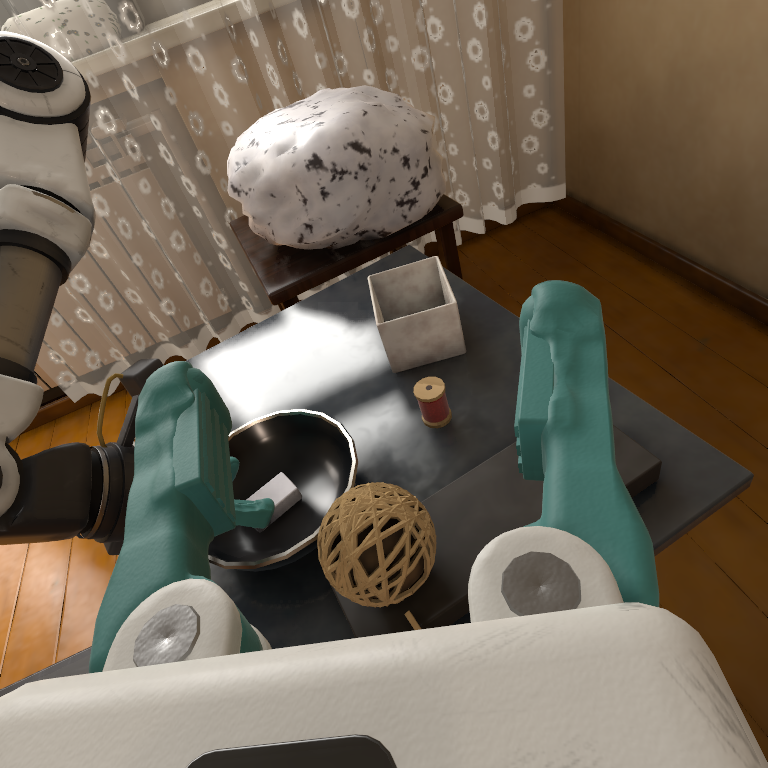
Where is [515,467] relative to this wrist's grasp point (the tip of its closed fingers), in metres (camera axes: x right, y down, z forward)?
(0.111, 0.074, 0.289)

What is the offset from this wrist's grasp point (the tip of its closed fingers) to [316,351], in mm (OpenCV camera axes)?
(-80, -34, 509)

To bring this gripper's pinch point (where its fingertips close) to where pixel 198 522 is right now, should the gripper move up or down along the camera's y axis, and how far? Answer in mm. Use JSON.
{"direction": "down", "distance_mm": 32}

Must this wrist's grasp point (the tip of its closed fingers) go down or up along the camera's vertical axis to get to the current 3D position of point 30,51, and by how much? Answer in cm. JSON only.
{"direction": "up", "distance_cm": 24.9}

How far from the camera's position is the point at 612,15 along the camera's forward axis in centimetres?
116.7

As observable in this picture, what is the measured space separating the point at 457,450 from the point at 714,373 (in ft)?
2.844

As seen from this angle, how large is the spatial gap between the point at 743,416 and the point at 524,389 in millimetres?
1111

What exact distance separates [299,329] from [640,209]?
43.87 inches

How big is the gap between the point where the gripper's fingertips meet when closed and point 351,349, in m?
0.496

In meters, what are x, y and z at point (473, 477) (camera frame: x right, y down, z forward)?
(0.073, 0.077, 0.415)

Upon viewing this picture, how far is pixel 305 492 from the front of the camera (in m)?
0.477

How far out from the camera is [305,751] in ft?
0.134

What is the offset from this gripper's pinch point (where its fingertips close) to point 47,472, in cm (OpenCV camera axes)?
(-20.2, 6.0, 18.8)

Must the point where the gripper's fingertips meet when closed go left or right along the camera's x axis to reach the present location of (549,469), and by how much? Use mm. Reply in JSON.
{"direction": "right", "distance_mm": 30}

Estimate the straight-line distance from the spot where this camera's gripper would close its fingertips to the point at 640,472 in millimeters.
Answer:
333

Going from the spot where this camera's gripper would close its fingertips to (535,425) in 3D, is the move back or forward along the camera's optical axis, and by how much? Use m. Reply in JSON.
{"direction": "back", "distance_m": 0.038}

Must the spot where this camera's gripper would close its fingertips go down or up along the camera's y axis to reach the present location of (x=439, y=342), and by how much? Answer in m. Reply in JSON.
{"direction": "up", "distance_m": 0.038}

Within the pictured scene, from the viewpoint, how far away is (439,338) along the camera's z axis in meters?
0.540

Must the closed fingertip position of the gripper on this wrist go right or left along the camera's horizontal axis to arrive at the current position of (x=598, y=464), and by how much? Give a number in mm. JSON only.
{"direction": "right", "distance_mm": 37}

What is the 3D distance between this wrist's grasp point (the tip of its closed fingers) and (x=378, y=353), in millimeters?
476
